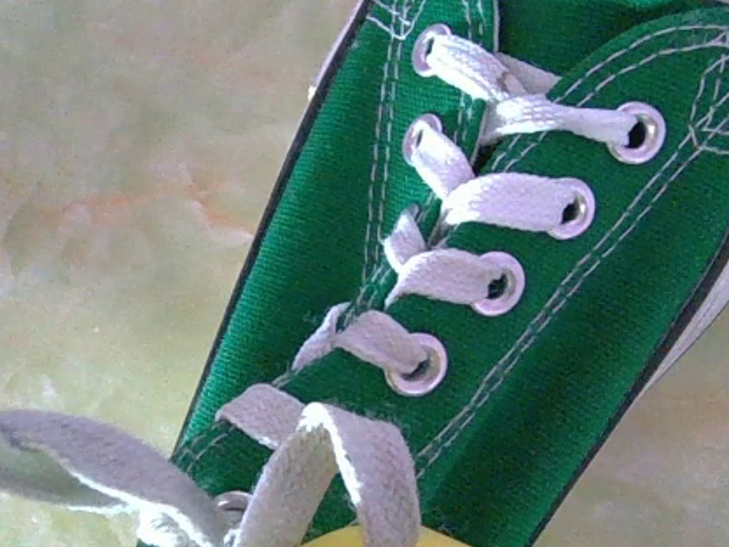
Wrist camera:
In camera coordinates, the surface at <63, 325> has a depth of 0.180 meters.
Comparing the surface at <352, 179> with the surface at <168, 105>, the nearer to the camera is the surface at <352, 179>.
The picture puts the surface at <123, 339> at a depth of 0.173 meters.
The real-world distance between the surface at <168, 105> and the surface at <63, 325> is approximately 0.065 meters.
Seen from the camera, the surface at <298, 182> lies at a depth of 0.136 meters.
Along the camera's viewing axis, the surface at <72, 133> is 0.191 meters out.
